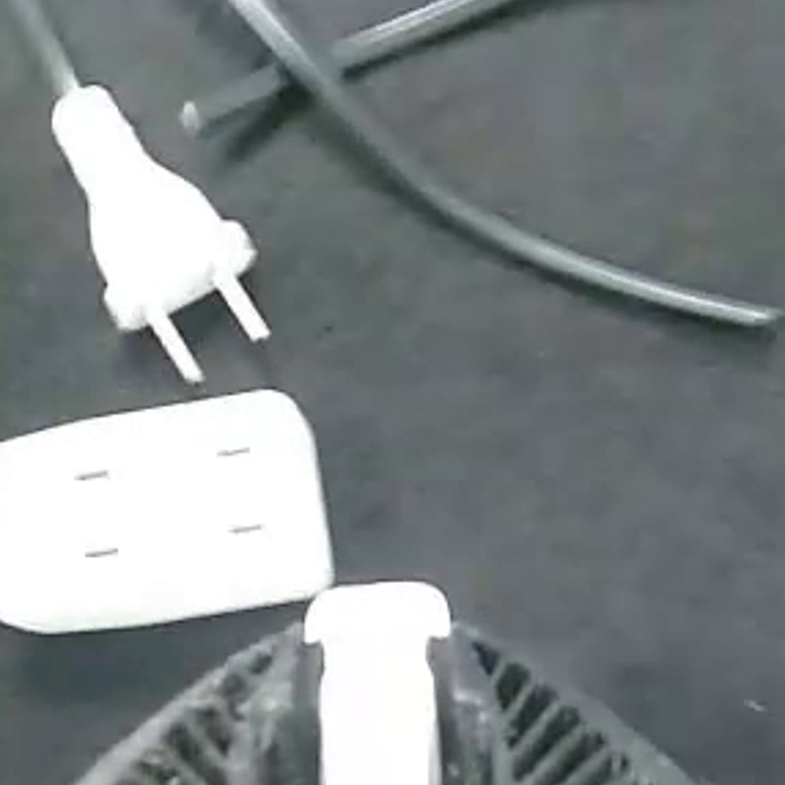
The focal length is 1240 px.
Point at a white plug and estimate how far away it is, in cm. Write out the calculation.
Pixel: (171, 251)
Edge pixels: (105, 275), (193, 188)
Apparent size = √((193 − 105)² + (275 − 188)²) = 124 px
True size ≈ 2.1 cm
Depth = focal length × true size ÷ apparent size = 1240 × 2.1 ÷ 124 = 21.0 cm
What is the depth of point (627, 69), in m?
0.23
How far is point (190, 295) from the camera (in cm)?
20.4
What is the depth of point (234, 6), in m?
0.22
